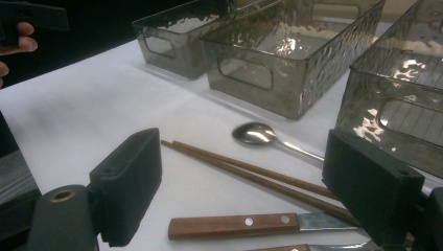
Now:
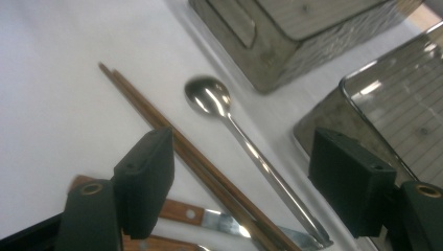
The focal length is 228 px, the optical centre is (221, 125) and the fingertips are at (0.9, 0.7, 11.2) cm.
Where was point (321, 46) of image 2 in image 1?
[322, 66]
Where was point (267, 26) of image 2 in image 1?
[278, 62]
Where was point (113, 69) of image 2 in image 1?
[172, 141]
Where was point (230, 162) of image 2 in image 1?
[297, 173]
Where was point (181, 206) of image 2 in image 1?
[274, 216]
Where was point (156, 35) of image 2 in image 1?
[195, 112]
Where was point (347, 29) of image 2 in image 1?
[334, 50]
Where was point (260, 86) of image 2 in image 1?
[291, 115]
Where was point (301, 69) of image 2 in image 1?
[315, 92]
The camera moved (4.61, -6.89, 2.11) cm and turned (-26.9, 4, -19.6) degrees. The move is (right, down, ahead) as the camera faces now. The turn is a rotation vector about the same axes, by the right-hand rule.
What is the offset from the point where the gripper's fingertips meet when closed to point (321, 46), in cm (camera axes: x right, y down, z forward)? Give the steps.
Same point in image 1: (322, 66)
Lens distortion: small
Without the rotation = (322, 66) rotated by (26.9, -4, 19.6) degrees = (361, -20)
Disparity in y = -20 − 46 = -66 px
Pixels from centre = -20 − 125 = -145 px
Depth = (focal length × move down − pixels from centre × move ahead) ÷ disparity = (228 × (-6.89) − (-145) × 2.11) ÷ (-66) = (-1570.92 − (-305.95)) ÷ (-66) = -1264.97 ÷ (-66) = 19.2 cm
Right of the camera = (x − centre x) × depth ÷ focal length = (321 − 221) × 19.2 ÷ 228 = 8.4 cm
Down from the camera = (y − centre y) × depth ÷ focal length = (46 − 125) × 19.2 ÷ 228 = -6.7 cm
Offset = (right, down, depth) − fingertips = (8.4, -6.7, 19.2) − (0.9, 0.7, 11.2) = (7.5, -7.4, 8.0) cm
Is that point where the fingertips would close? no
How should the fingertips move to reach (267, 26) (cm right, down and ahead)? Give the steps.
Same point in image 1: (278, 62)
Lens distortion: small
Without the rotation = (278, 62) rotated by (26.9, -4, 19.6) degrees = (317, -47)
Disparity in y = -47 − 26 = -73 px
Pixels from centre = -47 − 125 = -172 px
Depth = (focal length × move down − pixels from centre × move ahead) ÷ disparity = (228 × (-6.89) − (-172) × 2.11) ÷ (-73) = (-1570.92 − (-362.92)) ÷ (-73) = -1208 ÷ (-73) = 16.5 cm
Right of the camera = (x − centre x) × depth ÷ focal length = (267 − 221) × 16.5 ÷ 228 = 3.3 cm
Down from the camera = (y − centre y) × depth ÷ focal length = (26 − 125) × 16.5 ÷ 228 = -7.2 cm
Offset = (right, down, depth) − fingertips = (3.3, -7.2, 16.5) − (0.9, 0.7, 11.2) = (2.4, -7.9, 5.3) cm
Is that point where the fingertips would close? no
